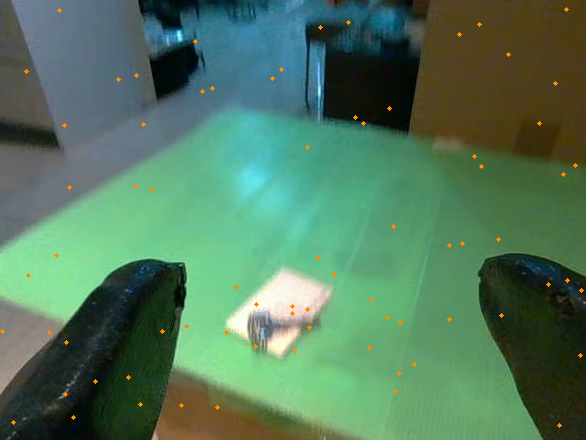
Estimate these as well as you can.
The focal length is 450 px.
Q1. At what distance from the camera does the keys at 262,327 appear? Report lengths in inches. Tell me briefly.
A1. Depth: 12.8 inches.

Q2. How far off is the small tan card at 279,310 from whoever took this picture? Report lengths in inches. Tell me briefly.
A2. 13.4 inches from the camera.

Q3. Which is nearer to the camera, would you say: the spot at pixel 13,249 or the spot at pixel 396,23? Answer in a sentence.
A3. Pretty sure it's the spot at pixel 13,249.

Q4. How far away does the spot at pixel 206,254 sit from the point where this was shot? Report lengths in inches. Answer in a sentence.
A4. The spot at pixel 206,254 sits about 15.7 inches away.

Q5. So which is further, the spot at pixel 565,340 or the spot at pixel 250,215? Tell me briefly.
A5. The spot at pixel 250,215, by depth.

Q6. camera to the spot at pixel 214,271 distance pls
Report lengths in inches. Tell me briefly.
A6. Roughly 14.9 inches.

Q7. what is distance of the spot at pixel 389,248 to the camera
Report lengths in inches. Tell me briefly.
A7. 16.3 inches, roughly.

